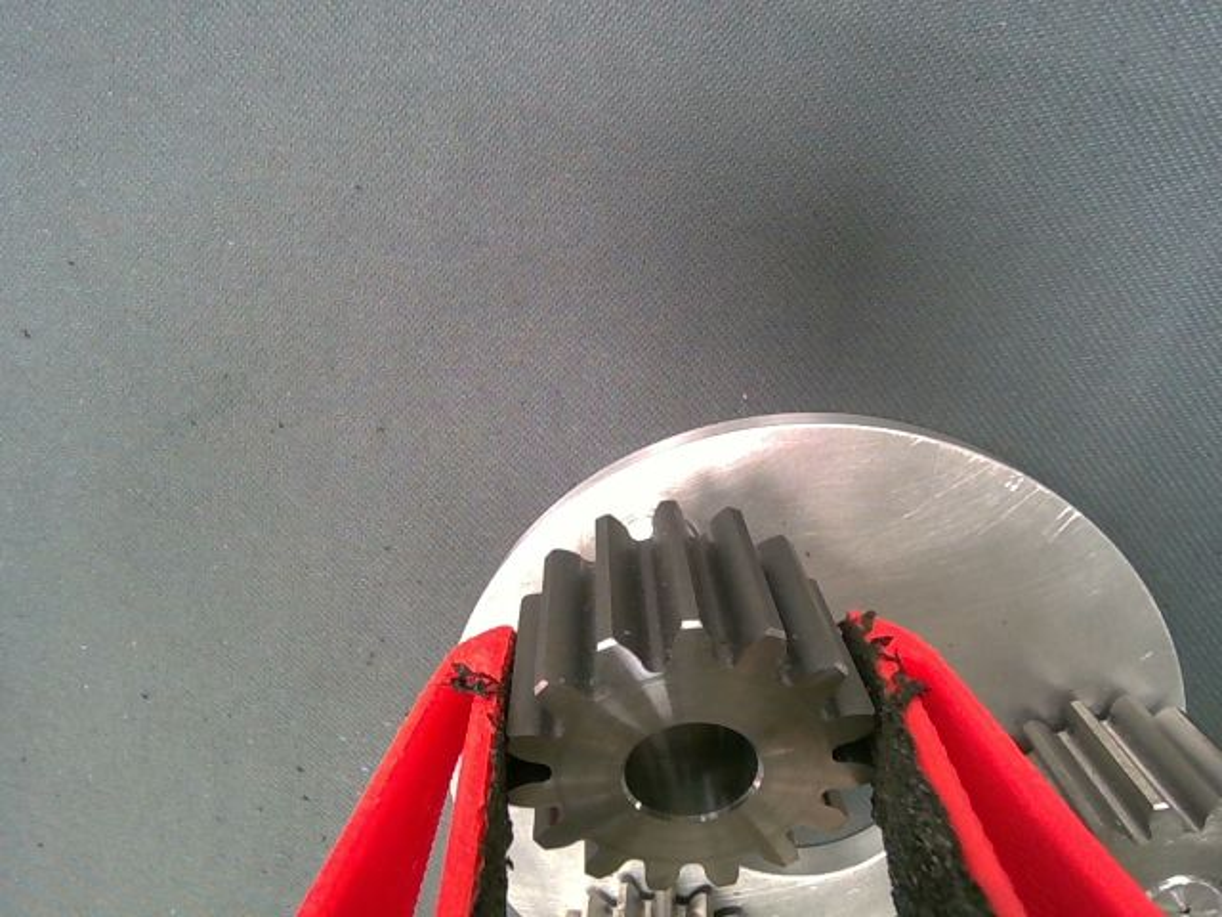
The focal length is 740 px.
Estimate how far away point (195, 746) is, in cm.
16.5
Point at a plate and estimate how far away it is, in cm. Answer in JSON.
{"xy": [953, 516], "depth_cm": 12.5}
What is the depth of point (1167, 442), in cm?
13.0
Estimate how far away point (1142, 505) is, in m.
0.134
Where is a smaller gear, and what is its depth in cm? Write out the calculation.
Location: (678, 717)
Edge pixels: (510, 695), (867, 695)
Apparent size = 867 − 510 = 357 px
Actual size ≈ 3.9 cm
Depth = focal length × actual size ÷ apparent size = 740 × 3.9 ÷ 357 = 8.1 cm
